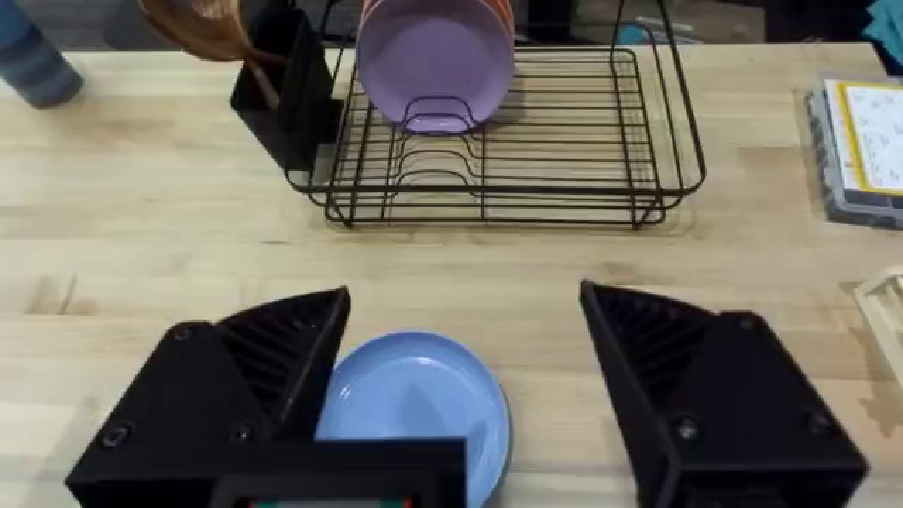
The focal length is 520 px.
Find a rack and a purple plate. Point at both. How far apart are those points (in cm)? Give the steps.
Rack: pixel (582, 155), depth ≈ 61.2 cm
Purple plate: pixel (433, 43), depth ≈ 57.2 cm
Difference across the image ≈ 21.0 cm
Depth difference = 61.2 - 57.2 = 4.0 cm
Distance = √(difference across the image² + depth difference²) = √(21.0² + 4.0²) = 21.4 cm
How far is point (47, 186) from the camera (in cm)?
62.8
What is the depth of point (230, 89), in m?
0.697
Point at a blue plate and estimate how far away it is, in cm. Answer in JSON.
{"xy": [415, 388], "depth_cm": 48.7}
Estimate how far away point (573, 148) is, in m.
0.617
